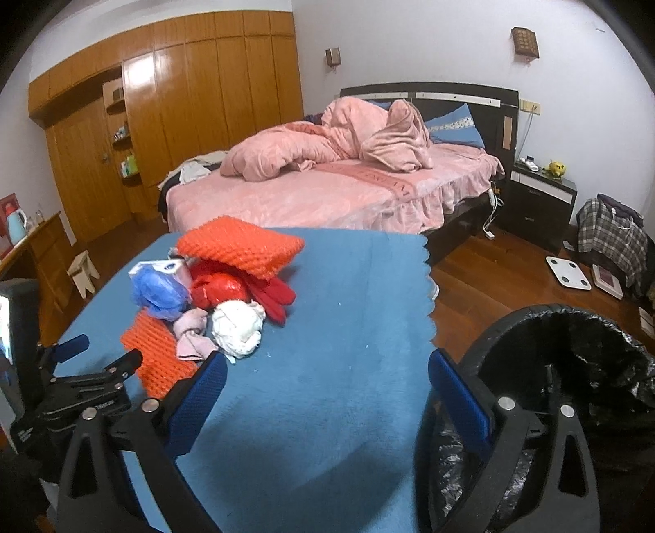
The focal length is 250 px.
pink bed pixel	(x=327, y=192)
